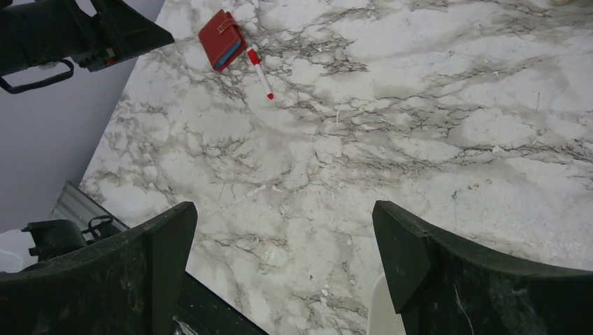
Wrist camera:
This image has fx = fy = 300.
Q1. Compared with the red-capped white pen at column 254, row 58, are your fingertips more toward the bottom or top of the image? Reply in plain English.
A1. The fingertips are nearer the bottom of the image than the red-capped white pen at column 254, row 58.

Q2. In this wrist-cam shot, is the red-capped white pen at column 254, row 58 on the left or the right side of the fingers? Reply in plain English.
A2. For the red-capped white pen at column 254, row 58, it's left.

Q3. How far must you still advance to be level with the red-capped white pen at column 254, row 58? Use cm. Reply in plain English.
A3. About 38.4 cm along the axis.

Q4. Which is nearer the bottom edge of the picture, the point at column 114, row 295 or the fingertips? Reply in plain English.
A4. The point at column 114, row 295 is closer to the bottom edge than the fingertips.

